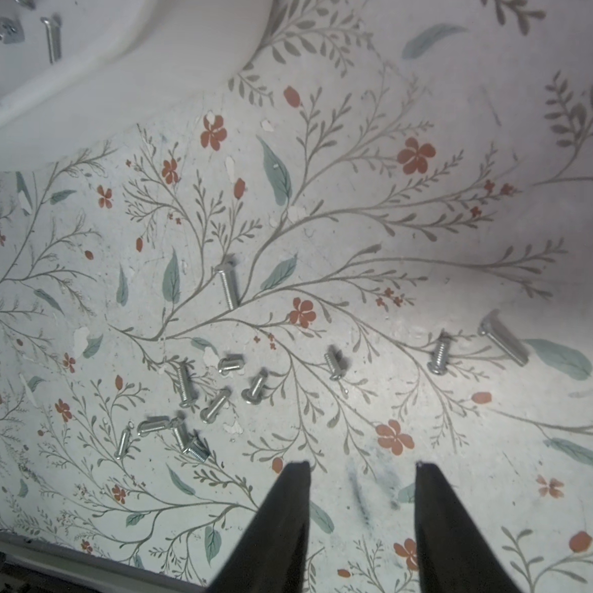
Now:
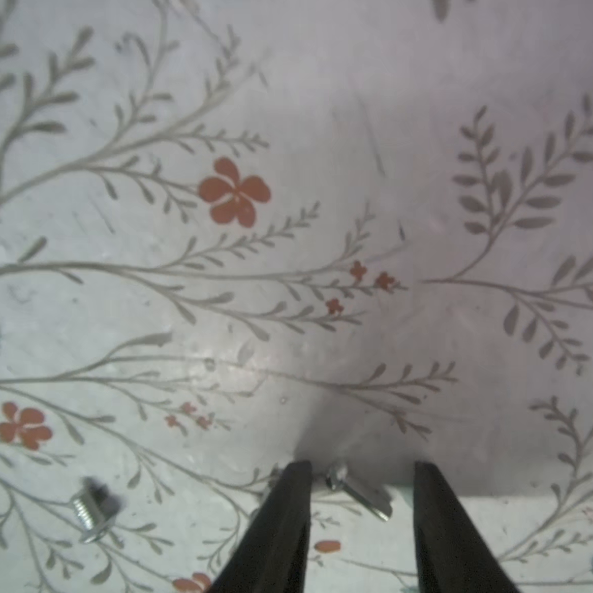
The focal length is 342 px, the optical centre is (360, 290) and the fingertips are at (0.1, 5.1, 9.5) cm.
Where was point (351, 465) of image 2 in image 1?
[494, 323]
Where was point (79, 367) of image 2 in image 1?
[333, 271]
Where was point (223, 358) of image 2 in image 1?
[409, 256]
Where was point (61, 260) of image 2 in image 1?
[328, 211]
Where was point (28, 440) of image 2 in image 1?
[303, 321]
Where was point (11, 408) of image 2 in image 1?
[297, 301]
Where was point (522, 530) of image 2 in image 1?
out of view
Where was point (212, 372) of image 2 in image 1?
[403, 265]
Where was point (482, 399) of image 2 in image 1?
[589, 264]
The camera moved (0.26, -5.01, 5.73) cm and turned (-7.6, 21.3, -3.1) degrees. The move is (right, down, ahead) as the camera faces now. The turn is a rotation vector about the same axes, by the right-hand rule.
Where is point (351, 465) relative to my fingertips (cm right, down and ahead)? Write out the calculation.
Match in image 1: (494, 323)
Lens distortion: small
With the camera's turn undone = (494, 323) rotated by (7.6, -21.3, 3.1) degrees = (360, 280)
Shift in y = 280 - 465 = -185 px
Pixels from centre = 280 - 290 = -10 px
Depth = (focal length × move down - pixels from centre × move ahead) / shift = (342 × (-5.01) - (-10) × 5.73) / (-185) = (-1713.42 - (-57.3)) / (-185) = -1656.12 / (-185) = 9.0 cm
Right of the camera ≈ -0.2 cm
Down from the camera ≈ 4.3 cm
From the fingertips = (right, down, depth) - fingertips = (-0.2, 4.3, 9.0) - (0.1, 5.1, 9.5) = (-0.3, -0.8, -0.5) cm
Would the fingertips close on that exact spot? yes
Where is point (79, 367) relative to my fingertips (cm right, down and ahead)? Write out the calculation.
Match in image 1: (333, 271)
Lens distortion: small
With the camera's turn undone = (333, 271) rotated by (7.6, -21.3, 3.1) degrees = (195, 214)
Shift in y = 214 - 367 = -153 px
Pixels from centre = 214 - 290 = -76 px
Depth = (focal length × move down - pixels from centre × move ahead) / shift = (342 × (-5.01) - (-76) × 5.73) / (-153) = (-1713.42 - (-435.48)) / (-153) = -1277.94 / (-153) = 8.4 cm
Right of the camera = (x - centre x) × depth / focal length = (79 - 360) × 8.4 / 342 = -6.9 cm
Down from the camera = (y - centre y) × depth / focal length = (367 - 290) × 8.4 / 342 = 1.9 cm
From the fingertips = (right, down, depth) - fingertips = (-6.9, 1.9, 8.4) - (0.1, 5.1, 9.5) = (-7.0, -3.2, -1.1) cm
Would the fingertips close on that exact spot? no
